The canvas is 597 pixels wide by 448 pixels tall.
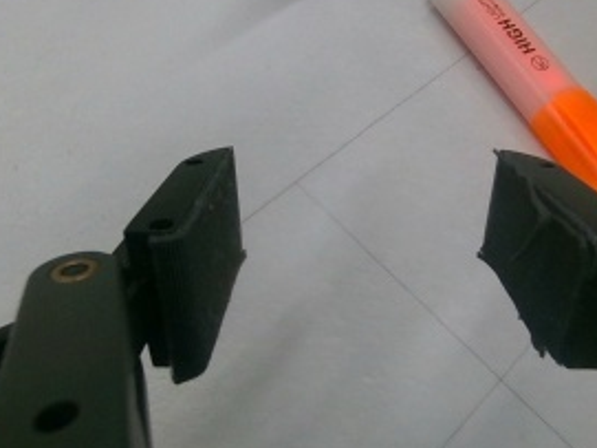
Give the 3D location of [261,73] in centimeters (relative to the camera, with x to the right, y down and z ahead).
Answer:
(-1.5, -6.0, 19.5)

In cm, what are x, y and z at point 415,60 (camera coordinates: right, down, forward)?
(4.9, -6.8, 19.7)

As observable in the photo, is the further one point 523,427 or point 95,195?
point 95,195

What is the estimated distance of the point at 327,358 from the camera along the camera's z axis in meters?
0.142

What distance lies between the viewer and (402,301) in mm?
149

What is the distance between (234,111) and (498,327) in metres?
0.122

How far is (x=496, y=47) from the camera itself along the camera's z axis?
0.606 ft

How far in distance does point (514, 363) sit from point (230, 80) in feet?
0.477

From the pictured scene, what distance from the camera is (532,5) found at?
212 mm

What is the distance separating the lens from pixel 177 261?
0.081 m

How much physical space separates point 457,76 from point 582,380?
0.406 ft

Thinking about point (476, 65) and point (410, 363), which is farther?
point (476, 65)

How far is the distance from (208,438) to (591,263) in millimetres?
107

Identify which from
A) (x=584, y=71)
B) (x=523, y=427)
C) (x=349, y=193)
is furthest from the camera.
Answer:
(x=584, y=71)

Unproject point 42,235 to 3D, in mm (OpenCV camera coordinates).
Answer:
(-83, 4, 162)

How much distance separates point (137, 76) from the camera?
195 millimetres

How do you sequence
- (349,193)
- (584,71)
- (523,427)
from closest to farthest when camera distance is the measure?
(523,427) < (349,193) < (584,71)

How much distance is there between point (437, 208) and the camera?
6.50 inches

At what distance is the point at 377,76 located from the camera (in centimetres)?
19.3

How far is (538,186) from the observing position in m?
0.086

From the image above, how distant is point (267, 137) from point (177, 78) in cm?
4.7

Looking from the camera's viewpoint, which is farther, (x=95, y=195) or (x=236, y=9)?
(x=236, y=9)

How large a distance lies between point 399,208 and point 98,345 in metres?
0.119
